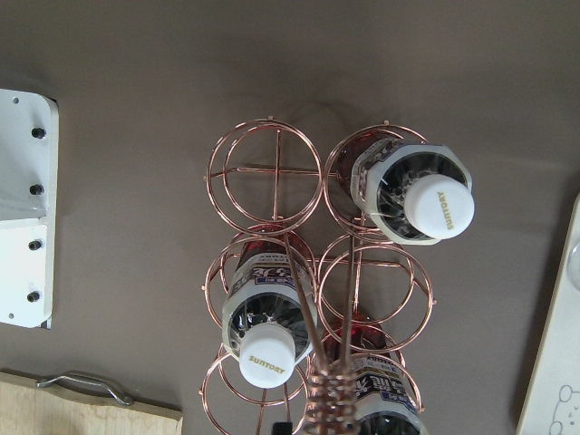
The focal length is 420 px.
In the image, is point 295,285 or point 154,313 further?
point 154,313

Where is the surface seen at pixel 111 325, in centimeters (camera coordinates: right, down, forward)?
(-20.2, 12.0, 47.8)

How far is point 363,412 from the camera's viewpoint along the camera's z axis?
27.1 centimetres

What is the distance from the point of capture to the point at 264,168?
428mm

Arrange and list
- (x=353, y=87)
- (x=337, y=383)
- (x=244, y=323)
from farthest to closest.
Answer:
(x=353, y=87)
(x=244, y=323)
(x=337, y=383)

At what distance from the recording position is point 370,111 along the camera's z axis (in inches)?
16.02

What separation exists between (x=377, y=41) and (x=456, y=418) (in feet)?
1.296

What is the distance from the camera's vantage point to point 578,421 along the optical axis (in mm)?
432

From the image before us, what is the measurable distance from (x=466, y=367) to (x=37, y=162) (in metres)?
0.496

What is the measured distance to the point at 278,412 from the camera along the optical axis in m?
0.473

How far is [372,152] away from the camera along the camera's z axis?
0.289m

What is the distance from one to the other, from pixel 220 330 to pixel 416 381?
0.217m

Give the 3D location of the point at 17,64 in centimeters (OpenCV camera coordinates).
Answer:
(-28.6, -16.3, 43.9)

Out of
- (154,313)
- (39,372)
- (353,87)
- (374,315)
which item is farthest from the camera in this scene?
(39,372)

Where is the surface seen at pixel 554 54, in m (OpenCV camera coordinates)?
(0.239, -0.150, 0.380)

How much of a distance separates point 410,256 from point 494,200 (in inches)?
3.79

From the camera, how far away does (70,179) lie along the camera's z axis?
454 millimetres

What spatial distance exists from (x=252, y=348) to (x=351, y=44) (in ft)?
0.992

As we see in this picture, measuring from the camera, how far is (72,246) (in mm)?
467

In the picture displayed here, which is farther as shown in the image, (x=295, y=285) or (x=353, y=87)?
(x=353, y=87)

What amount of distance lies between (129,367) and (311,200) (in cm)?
28.8

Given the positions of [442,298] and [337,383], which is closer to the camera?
[337,383]

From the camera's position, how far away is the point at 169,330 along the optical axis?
471 millimetres
